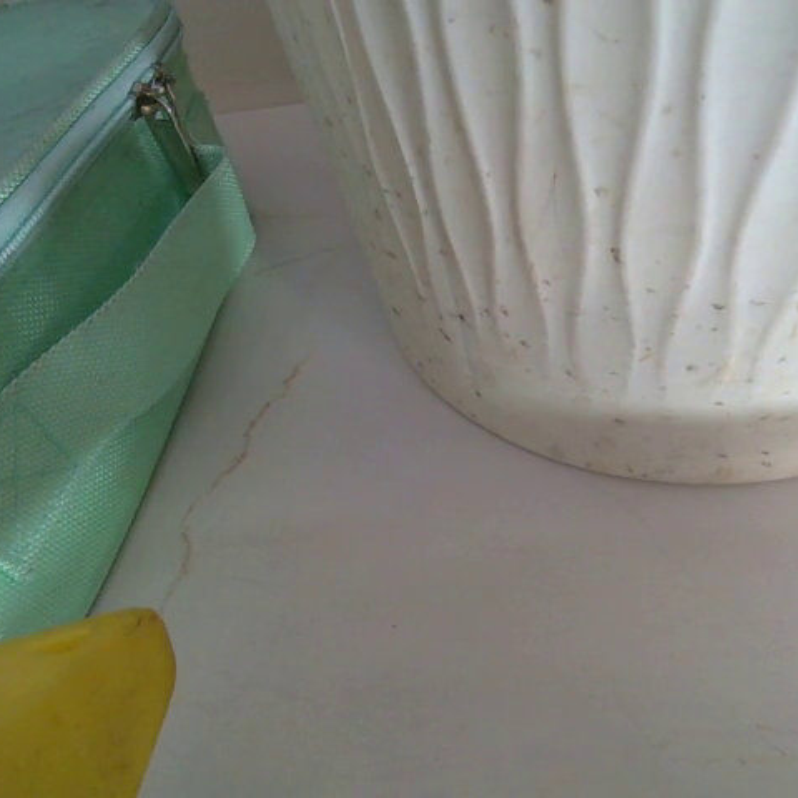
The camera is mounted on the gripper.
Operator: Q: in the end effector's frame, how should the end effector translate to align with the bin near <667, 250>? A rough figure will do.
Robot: 0.03 m to the right, 0.04 m up
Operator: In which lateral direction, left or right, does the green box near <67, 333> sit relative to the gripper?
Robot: left
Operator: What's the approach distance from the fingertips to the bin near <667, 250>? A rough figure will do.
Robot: 0.05 m
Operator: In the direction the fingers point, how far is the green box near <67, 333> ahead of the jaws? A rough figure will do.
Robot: 0.08 m
